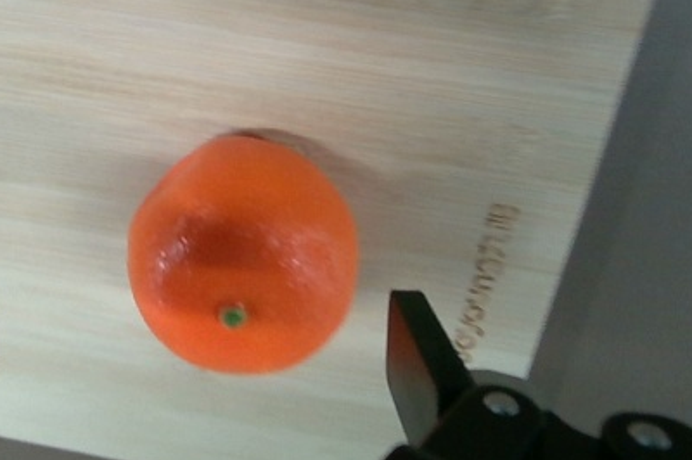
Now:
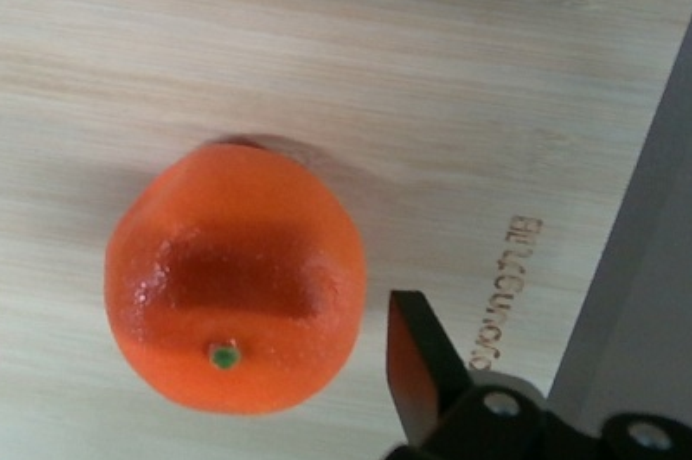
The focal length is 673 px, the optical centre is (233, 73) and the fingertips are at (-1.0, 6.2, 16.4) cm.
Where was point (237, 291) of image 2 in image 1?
[245, 260]
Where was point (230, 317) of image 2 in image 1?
[238, 282]
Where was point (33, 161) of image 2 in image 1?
[63, 153]
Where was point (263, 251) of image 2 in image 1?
[267, 225]
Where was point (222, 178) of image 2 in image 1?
[231, 164]
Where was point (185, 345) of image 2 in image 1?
[199, 307]
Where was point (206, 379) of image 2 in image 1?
[217, 338]
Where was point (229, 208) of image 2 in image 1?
[238, 189]
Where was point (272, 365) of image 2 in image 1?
[275, 326]
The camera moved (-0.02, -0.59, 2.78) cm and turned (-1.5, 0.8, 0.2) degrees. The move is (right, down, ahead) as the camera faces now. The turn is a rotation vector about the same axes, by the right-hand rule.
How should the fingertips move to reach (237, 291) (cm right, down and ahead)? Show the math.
In image 1: (245, 260)
Lens distortion: small
With the camera's turn undone = (245, 260) rotated by (1.5, -0.8, -0.2) degrees = (236, 241)
Disparity in y = 241 - 291 = -50 px
Pixels from centre = 241 - 73 = 168 px
Depth = (focal length * move down - pixels from centre * move ahead) / disparity = (673 * (-0.59) - 168 * 2.78) / (-50) = (-397.07 - 467.04) / (-50) = -864.11 / (-50) = 17.3 cm
Right of the camera = (x - centre x) * depth / focal length = (237 - 233) * 17.3 / 673 = 0.1 cm
Down from the camera = (y - centre y) * depth / focal length = (291 - 73) * 17.3 / 673 = 5.6 cm
Offset = (right, down, depth) - fingertips = (0.1, 5.6, 17.3) - (-1.0, 6.2, 16.4) = (1.1, -0.6, 0.9) cm
If I closed now, would that point be between the fingertips? maybe
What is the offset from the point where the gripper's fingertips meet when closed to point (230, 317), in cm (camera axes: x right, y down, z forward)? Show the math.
In image 1: (238, 282)
Lens distortion: small
With the camera's turn undone = (238, 282) rotated by (1.5, -0.8, -0.2) degrees = (229, 263)
Disparity in y = 263 - 317 = -54 px
Pixels from centre = 263 - 73 = 190 px
Depth = (focal length * move down - pixels from centre * move ahead) / disparity = (673 * (-0.59) - 190 * 2.78) / (-54) = (-397.07 - 528.2) / (-54) = -925.27 / (-54) = 17.1 cm
Right of the camera = (x - centre x) * depth / focal length = (230 - 233) * 17.1 / 673 = -0.1 cm
Down from the camera = (y - centre y) * depth / focal length = (317 - 73) * 17.1 / 673 = 6.2 cm
Offset = (right, down, depth) - fingertips = (-0.1, 6.2, 17.1) - (-1.0, 6.2, 16.4) = (0.9, 0.0, 0.7) cm
If I closed now, would that point be between the fingertips? maybe
